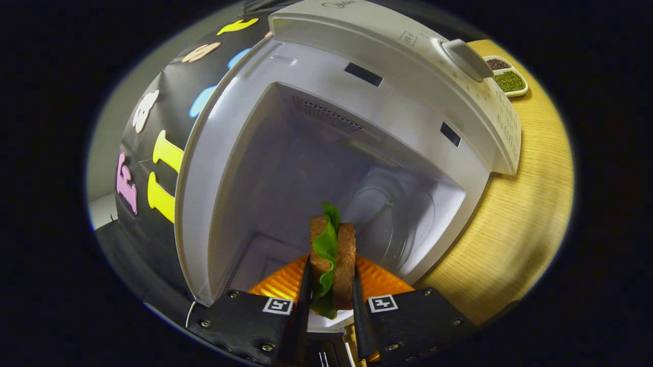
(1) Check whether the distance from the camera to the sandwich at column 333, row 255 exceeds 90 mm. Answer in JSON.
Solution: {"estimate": true}
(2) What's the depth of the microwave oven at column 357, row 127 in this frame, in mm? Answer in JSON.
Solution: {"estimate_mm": 107}
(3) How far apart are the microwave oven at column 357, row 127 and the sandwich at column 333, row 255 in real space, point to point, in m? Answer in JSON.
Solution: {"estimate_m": 0.109}
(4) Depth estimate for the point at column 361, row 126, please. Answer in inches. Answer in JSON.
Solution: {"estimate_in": 3.9}
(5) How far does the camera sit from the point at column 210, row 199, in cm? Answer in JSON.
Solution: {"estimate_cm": 8.1}
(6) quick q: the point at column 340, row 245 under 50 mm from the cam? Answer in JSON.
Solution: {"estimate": false}
